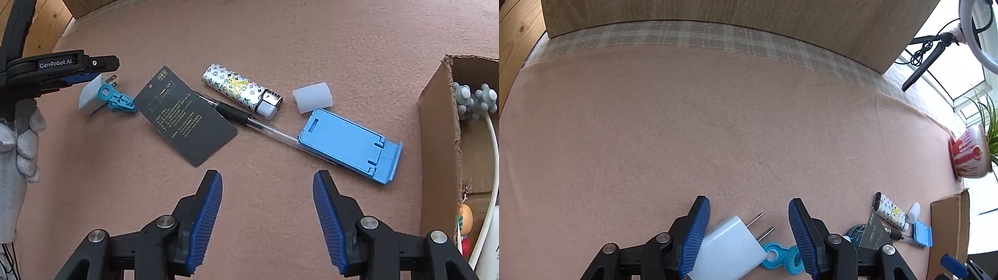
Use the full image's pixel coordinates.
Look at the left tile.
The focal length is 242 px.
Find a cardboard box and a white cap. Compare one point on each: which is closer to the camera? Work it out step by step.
Cardboard box: at (437, 93), depth ≈ 13.6 cm
White cap: at (312, 97), depth ≈ 19.3 cm
Depths: 13.6 < 19.3
Answer: cardboard box
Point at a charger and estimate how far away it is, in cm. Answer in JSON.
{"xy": [91, 98], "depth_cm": 23.8}
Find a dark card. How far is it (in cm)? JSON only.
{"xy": [185, 117], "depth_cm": 20.8}
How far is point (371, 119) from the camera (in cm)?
18.6
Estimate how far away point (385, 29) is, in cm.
21.8
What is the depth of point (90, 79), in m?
0.253
